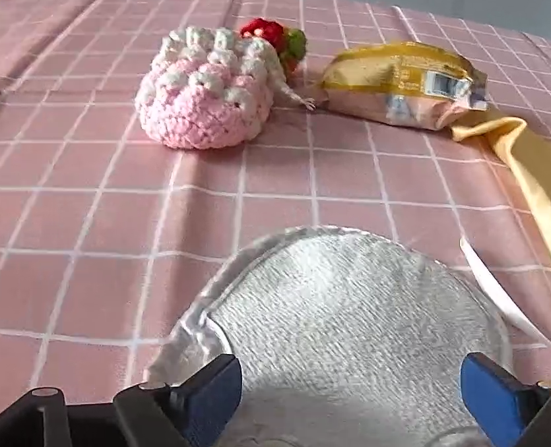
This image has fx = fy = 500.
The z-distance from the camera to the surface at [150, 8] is 47.2 centimeters.
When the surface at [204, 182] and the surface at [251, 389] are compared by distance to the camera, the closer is the surface at [251, 389].
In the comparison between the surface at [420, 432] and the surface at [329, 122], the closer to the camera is the surface at [420, 432].
